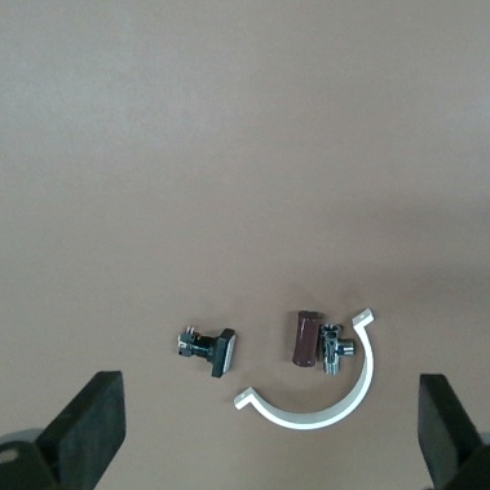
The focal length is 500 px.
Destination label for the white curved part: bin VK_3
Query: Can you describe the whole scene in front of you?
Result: A few small parts lie on a plain greyish-beige surface: a white curved strip, a dark brown cylinder and two shiny metal fittings, one of them with a dark block-like end. Two black gripper fingers show at the bottom left and bottom right corners. The rest of the surface is empty.
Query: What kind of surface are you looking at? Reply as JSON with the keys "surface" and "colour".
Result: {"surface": "plain, smooth and flat", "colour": "greyish beige"}
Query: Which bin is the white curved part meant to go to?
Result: The white curved part should go to bin VK_3.
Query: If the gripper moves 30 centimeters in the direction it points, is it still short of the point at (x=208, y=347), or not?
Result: Yes.
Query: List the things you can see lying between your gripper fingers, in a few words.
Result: White curved strip, brown cylinder, two small metal fittings
